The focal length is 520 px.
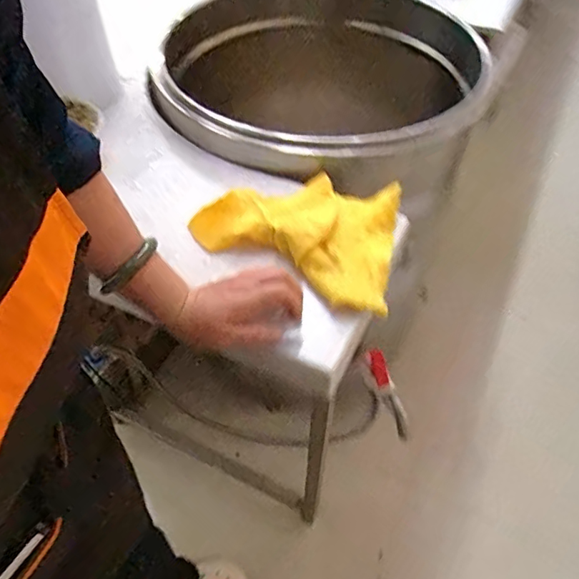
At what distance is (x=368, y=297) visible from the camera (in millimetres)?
561

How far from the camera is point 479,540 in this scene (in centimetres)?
142.7

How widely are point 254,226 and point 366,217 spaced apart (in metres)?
0.142

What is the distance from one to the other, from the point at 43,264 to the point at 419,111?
3.078ft

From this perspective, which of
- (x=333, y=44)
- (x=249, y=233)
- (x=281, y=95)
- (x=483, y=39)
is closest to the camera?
(x=249, y=233)

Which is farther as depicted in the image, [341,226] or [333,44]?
[333,44]

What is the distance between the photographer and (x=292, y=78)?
1.340 m

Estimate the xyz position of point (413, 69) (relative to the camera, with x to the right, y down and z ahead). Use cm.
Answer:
(24.9, -44.1, 104.9)

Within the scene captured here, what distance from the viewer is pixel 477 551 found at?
141.4 cm

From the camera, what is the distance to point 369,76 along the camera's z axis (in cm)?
115.9

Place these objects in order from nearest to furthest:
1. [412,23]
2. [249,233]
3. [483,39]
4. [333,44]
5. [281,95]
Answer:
1. [249,233]
2. [483,39]
3. [412,23]
4. [333,44]
5. [281,95]

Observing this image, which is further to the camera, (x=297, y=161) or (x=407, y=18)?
(x=407, y=18)

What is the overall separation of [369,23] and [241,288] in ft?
2.842

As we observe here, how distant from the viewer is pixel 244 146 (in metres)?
0.738

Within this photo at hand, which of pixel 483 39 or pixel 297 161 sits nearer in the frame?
pixel 297 161

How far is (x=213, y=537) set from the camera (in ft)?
4.384

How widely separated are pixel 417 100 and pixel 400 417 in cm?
63.4

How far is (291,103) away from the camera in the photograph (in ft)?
4.458

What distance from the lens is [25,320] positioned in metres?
0.248

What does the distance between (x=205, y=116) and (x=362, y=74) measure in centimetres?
58.2

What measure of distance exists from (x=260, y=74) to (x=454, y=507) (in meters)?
1.309

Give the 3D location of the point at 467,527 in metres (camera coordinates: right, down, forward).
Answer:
(0.489, 0.656, 1.438)

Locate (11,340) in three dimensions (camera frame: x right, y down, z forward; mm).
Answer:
(-129, 24, 241)
